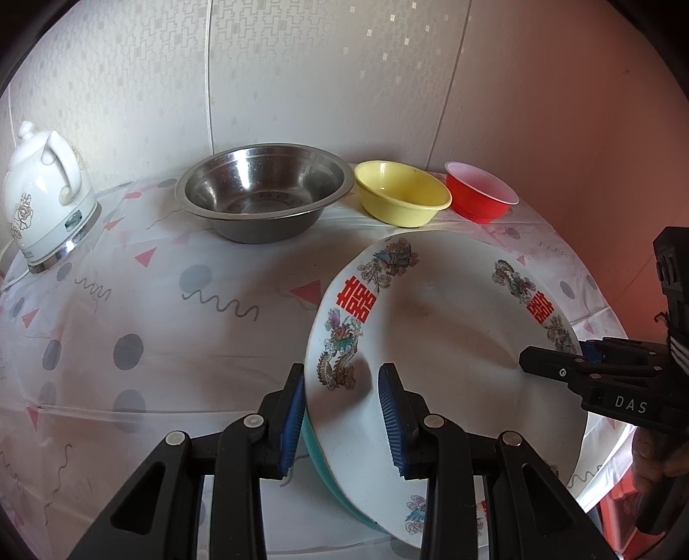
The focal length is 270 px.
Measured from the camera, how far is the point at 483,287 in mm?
179

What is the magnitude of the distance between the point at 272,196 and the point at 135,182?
263mm

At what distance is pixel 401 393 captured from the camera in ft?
0.32

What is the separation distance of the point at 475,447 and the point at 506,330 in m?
0.14

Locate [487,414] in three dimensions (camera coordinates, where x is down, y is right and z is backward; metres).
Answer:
(0.074, 0.094, -0.142)

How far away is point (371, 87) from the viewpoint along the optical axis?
12.31 inches

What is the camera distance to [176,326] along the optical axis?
6.69 inches

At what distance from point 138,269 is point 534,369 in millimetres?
343

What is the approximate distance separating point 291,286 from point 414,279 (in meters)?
0.10

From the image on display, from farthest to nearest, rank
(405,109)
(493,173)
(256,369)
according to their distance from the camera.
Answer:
1. (493,173)
2. (405,109)
3. (256,369)

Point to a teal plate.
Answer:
(319, 457)

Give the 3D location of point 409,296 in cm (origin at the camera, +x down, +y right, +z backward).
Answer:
(-0.3, 4.4, -17.2)

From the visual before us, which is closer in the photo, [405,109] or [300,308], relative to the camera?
[300,308]

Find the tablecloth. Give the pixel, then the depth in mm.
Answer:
[151, 328], 165 mm

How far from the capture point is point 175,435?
0.06 meters

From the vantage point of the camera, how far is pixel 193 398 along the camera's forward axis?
0.14 metres

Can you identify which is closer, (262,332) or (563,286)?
(262,332)

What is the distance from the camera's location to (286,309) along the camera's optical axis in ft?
0.64

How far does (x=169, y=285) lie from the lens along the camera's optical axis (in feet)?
0.63
